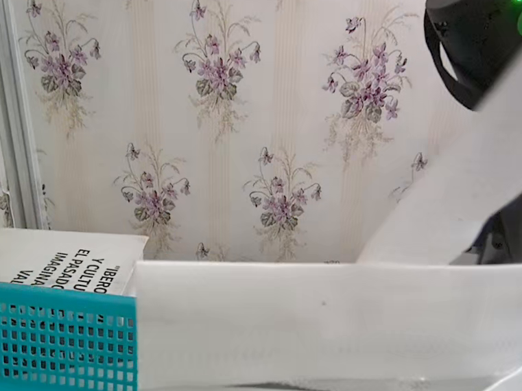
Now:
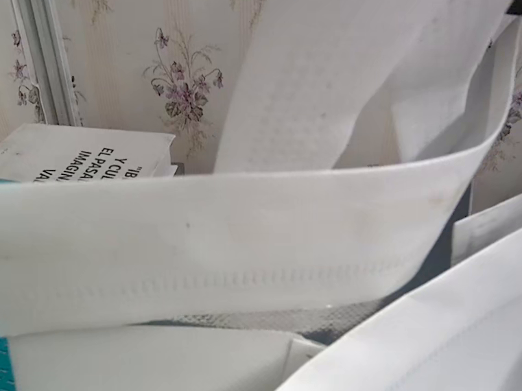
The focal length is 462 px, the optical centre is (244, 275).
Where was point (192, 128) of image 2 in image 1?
[160, 231]
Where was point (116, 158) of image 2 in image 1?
[93, 258]
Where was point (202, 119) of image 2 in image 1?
[170, 222]
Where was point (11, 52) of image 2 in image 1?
out of view
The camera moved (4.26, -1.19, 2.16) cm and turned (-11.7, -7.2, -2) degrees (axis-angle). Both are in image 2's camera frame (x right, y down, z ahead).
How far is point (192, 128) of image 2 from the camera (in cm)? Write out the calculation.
Match in image 1: (160, 231)
Lens distortion: small, but non-square pixels can throw off triangulation
Estimated depth ≈ 74.4 cm
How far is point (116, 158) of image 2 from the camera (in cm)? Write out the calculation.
Match in image 1: (93, 258)
Lens distortion: small, but non-square pixels can throw off triangulation
Estimated depth ≈ 57.2 cm
